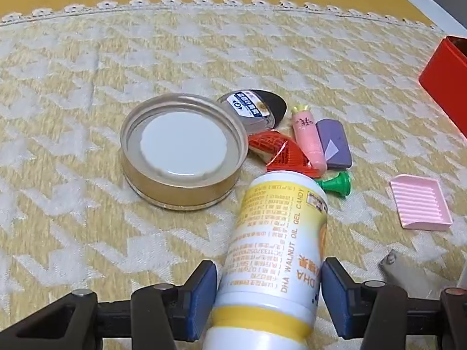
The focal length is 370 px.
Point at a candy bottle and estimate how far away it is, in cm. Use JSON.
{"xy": [273, 246], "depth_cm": 14.9}
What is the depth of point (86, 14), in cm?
30.7
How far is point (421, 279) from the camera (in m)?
0.222
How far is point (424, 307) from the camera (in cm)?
9.3
